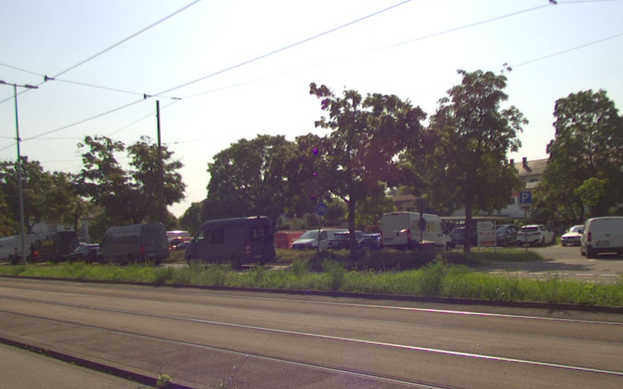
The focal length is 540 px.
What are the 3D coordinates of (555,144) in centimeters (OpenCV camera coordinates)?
(2264, -446, 5147)

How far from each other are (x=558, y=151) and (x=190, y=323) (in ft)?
154

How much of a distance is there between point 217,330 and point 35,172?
4998 centimetres

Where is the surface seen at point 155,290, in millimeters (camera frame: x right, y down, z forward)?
(-5231, 3138, 17951)

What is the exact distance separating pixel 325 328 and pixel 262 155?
56.0 m

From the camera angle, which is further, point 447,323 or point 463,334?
point 447,323

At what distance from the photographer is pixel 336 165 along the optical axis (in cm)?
2810

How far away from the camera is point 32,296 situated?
59.3 feet

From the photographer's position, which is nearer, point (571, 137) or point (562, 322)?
point (562, 322)

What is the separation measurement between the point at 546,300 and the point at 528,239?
32.0 m

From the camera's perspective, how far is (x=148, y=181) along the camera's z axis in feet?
128

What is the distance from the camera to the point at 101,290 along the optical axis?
779 inches

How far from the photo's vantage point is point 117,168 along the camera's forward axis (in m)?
41.9

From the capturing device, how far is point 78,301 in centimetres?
1608

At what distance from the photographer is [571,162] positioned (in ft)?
160

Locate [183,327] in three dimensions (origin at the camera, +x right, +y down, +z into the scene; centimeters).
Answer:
(-245, 245, 1015)

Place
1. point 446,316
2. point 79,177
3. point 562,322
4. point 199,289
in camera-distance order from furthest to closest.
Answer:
1. point 79,177
2. point 199,289
3. point 446,316
4. point 562,322

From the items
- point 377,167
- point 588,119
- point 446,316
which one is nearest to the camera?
point 446,316

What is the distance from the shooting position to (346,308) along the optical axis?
38.1ft

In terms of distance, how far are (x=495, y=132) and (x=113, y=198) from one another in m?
27.3

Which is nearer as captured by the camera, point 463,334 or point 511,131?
point 463,334

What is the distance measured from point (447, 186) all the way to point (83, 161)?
26.6 m

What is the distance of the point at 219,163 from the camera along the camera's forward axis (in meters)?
68.2
